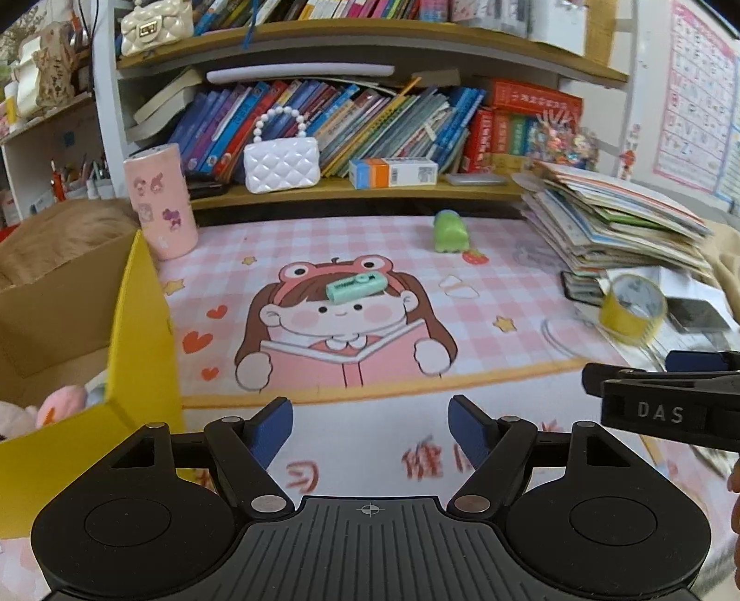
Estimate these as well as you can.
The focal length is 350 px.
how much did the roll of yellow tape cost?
i can't tell what the tape cost from a photo.

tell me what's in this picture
a black gripper reaches over a desk with a pink checkered cartoon-girl mat, with a yellow box on the left, a stack of papers on the right and shelves of books and white bags behind.

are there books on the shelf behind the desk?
yes, there's a row of books on the shelf.

Given the pink cup at (161, 201) and the yellow cardboard box at (138, 352), return the one closer to the camera.
yellow cardboard box

Check which of the mint green eraser-like block at (355, 285) and the point at (450, 233) is farther from the camera.
point at (450, 233)

Estimate how far from the lens the white handbag at (281, 164) is. Measure in mm. Leave out the unit.
516

